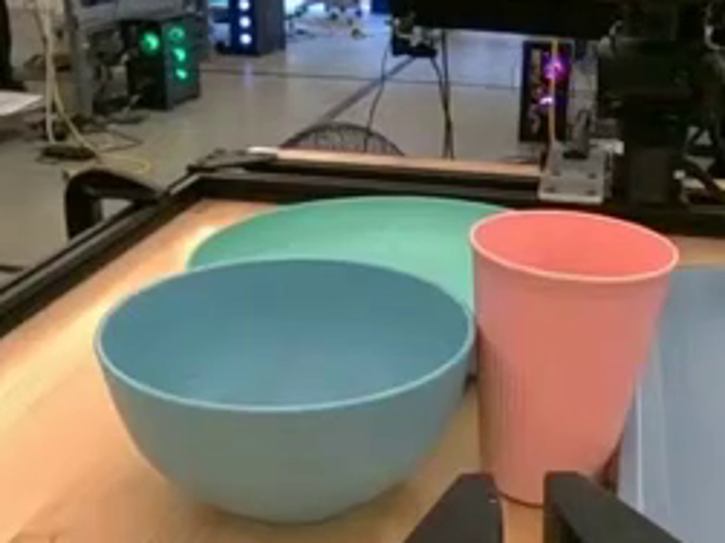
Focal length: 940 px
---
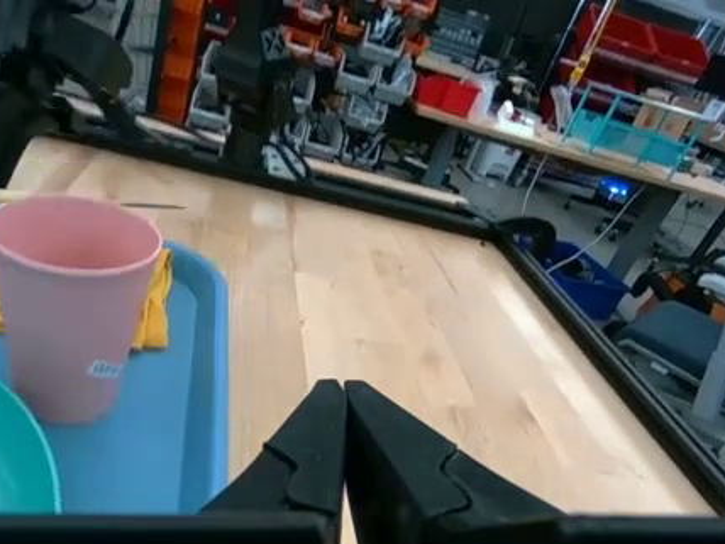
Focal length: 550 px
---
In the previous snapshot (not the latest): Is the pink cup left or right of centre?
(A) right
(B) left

(A)

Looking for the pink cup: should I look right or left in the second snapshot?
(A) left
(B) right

(A)

